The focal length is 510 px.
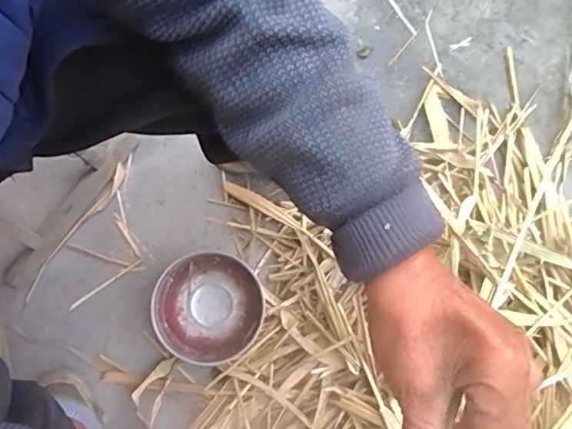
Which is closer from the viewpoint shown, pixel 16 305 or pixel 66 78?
pixel 66 78

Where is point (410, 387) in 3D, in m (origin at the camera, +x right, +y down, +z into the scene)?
(0.065, 0.090, 0.266)

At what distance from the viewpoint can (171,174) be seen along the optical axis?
2.795 feet

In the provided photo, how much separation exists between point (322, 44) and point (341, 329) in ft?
1.69

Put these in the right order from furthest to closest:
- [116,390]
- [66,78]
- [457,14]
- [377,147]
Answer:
[457,14] → [116,390] → [66,78] → [377,147]

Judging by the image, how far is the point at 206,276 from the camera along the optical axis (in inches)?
31.66

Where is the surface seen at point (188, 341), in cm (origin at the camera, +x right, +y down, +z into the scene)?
(-14.5, 18.9, 76.2)

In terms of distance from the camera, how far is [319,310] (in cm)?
78.2

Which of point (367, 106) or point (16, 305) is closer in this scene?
point (367, 106)

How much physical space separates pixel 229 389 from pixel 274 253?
21.8cm

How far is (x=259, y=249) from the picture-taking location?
0.83m

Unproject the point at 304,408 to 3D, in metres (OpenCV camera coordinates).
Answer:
(0.027, 0.292, 0.770)

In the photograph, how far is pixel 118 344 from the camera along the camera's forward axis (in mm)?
802

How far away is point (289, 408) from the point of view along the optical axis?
744mm

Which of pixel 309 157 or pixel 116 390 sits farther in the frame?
pixel 116 390

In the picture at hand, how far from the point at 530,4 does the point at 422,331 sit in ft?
2.84

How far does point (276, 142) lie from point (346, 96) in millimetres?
47

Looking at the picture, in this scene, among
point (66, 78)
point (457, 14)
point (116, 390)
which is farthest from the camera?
point (457, 14)

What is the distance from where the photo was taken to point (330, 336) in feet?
2.44

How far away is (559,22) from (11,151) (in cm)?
90.8

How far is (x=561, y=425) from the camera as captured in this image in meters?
0.64

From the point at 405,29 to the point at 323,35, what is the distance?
692mm

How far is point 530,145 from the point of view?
84.6 cm
